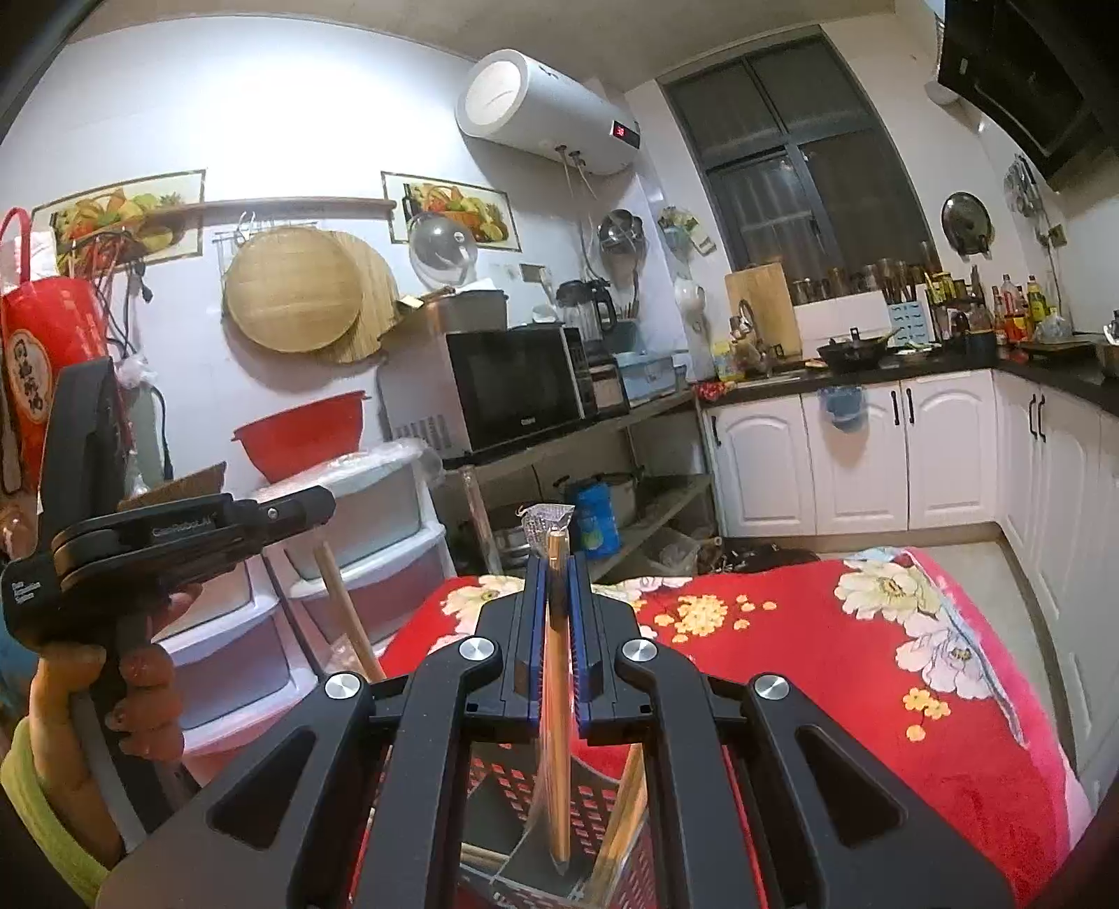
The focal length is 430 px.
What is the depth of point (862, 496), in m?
1.341
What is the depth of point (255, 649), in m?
0.541
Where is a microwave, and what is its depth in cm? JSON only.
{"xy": [475, 396], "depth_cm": 88.6}
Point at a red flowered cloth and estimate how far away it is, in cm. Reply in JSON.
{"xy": [880, 639], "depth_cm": 31.7}
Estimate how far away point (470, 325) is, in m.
0.908
